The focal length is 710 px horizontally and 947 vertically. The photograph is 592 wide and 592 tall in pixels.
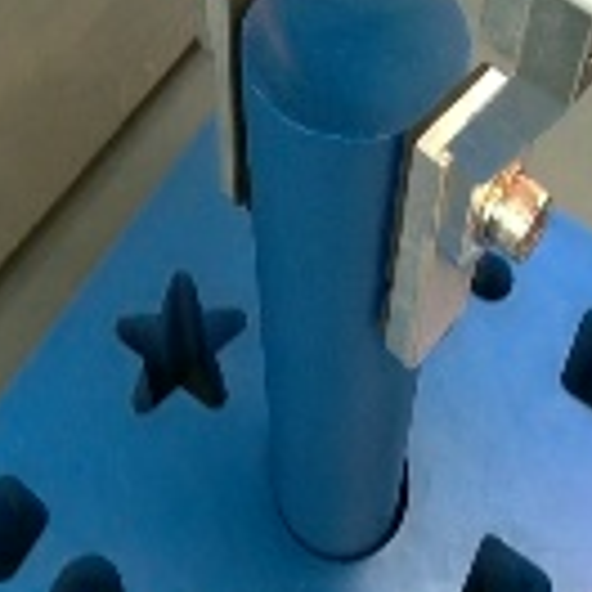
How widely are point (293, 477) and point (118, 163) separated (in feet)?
0.676

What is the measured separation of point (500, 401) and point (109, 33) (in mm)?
234

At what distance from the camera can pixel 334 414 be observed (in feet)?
0.518

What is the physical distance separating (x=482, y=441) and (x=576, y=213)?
14.7cm

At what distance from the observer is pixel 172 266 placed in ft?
0.841

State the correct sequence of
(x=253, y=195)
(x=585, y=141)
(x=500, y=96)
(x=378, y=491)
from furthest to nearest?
(x=585, y=141)
(x=378, y=491)
(x=253, y=195)
(x=500, y=96)

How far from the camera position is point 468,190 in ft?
0.363

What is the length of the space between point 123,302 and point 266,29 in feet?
0.456

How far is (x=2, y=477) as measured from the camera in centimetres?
21.8

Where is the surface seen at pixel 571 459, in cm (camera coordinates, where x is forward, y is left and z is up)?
(22.3, -8.9, -4.0)

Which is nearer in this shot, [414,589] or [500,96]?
[500,96]

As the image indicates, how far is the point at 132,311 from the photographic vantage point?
0.811ft

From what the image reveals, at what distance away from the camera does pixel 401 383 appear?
158 mm

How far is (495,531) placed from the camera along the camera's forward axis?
0.695 ft

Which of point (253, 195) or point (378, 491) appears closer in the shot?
point (253, 195)

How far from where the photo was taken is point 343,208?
12.2 cm

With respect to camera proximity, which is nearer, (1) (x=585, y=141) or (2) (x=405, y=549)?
(2) (x=405, y=549)

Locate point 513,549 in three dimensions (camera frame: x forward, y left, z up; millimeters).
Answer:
(209, -66, -58)

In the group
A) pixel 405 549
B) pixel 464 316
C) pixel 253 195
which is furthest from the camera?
pixel 464 316

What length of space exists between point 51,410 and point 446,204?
16.0cm

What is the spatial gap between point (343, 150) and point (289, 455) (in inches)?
3.14

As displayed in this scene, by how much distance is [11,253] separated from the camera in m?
0.317

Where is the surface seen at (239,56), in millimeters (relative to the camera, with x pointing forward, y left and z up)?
(137, 11, 34)
